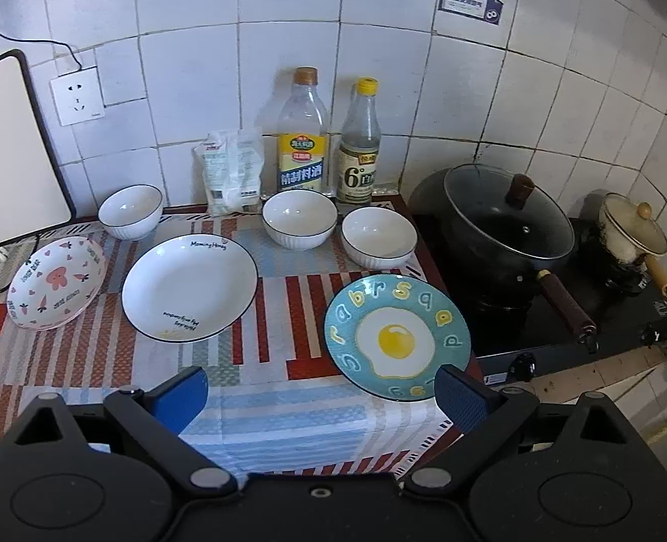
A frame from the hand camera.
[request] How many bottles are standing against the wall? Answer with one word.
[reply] Two
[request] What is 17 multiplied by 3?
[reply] It is 51.
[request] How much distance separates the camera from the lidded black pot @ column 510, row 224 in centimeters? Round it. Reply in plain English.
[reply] Roughly 53 centimetres.
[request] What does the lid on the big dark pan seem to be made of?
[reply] It seems to be made of glass, with a dark knob on top.
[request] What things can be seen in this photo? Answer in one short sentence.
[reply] There are plates, bowls, bottles, a white packet, a patterned cloth, a stove with a pan and a pot, and a wall socket.
